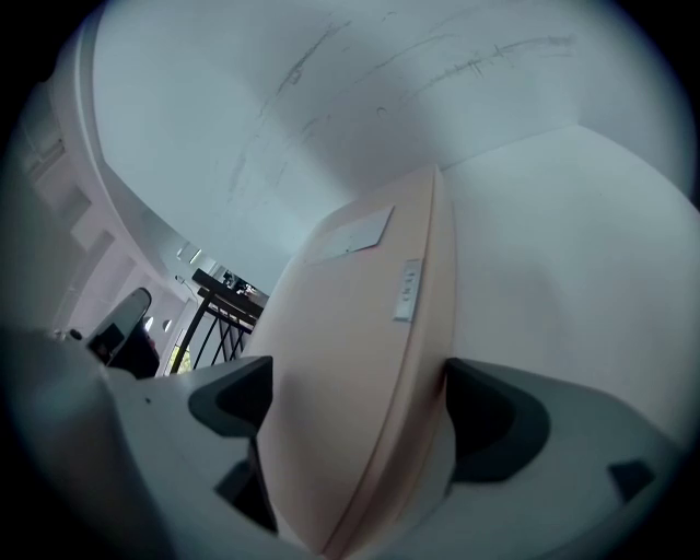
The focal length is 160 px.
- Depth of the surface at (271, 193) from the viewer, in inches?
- The depth is 14.2 inches.
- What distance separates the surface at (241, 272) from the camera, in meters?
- 0.816 meters from the camera.
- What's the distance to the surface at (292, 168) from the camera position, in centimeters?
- Roughly 30.0 centimeters.
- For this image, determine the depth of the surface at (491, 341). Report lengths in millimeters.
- Estimated at 94 millimeters.
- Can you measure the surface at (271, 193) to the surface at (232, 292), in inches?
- It's about 76.7 inches.
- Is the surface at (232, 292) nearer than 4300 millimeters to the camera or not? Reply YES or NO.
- YES
